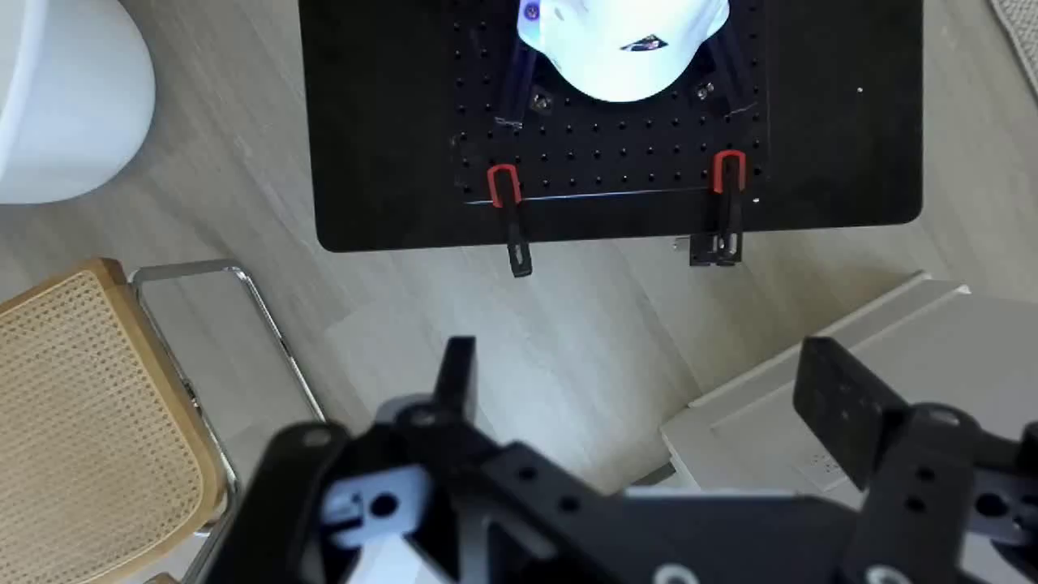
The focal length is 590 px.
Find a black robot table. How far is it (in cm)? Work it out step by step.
Pixel: (380, 161)
Opposite edges: (309, 138), (922, 138)
Size in pixels = 922 - 309 = 613 px
Actual size ≈ 60.4 cm
Distance = focal length · actual size / size in pixels = 590 · 60.4 / 613 = 58.1 cm
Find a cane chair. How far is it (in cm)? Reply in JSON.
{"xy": [89, 437], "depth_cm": 95.7}
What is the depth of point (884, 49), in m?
0.573
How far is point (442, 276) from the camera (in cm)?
137.0
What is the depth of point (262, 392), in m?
1.406
